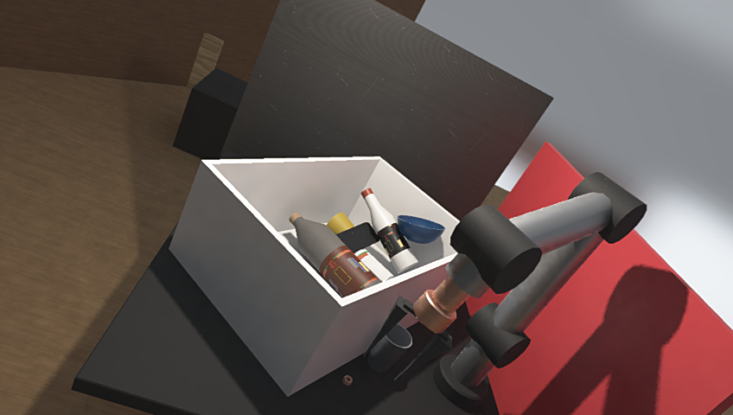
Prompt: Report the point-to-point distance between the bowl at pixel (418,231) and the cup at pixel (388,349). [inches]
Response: 12.9 inches

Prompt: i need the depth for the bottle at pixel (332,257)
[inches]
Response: 44.0 inches

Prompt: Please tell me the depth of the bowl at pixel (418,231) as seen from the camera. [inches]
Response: 46.8 inches

